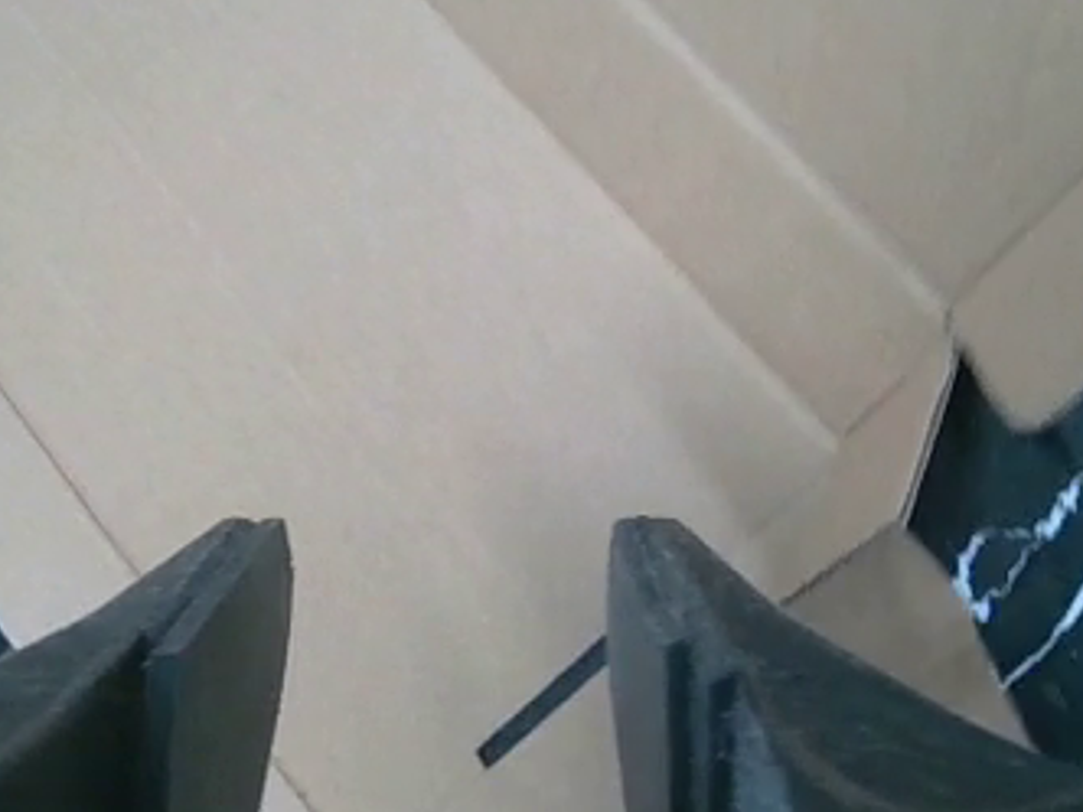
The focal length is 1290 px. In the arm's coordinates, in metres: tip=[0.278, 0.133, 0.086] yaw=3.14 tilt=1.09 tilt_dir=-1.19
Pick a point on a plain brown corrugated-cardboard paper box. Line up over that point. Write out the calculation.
Plain brown corrugated-cardboard paper box: at (458, 86)
Where the gripper would land: (718, 533)
Error right in the image ≈ -0.048 m
Error up in the image ≈ 0.083 m
Image right, in the arm's axes = (cos(yaw), sin(yaw)) = (cos(3.14), sin(3.14)) = (-1.000, 0.002)
Image up, in the arm's axes = (-sin(yaw), cos(yaw)) = (-0.002, -1.000)
Move = error right × image right + error up × image up = -0.048 × (-1.000, 0.002) + 0.083 × (-0.002, -1.000) = (0.048, -0.083) m
New position = tip + move = (0.278, 0.133) + (0.048, -0.083) = (0.326, 0.050) m
Length of the move = √(0.048² + (-0.083)²) = 0.096 m
Lined up already (within 0.02 m)? 0.096 ≥ 0.02, so no
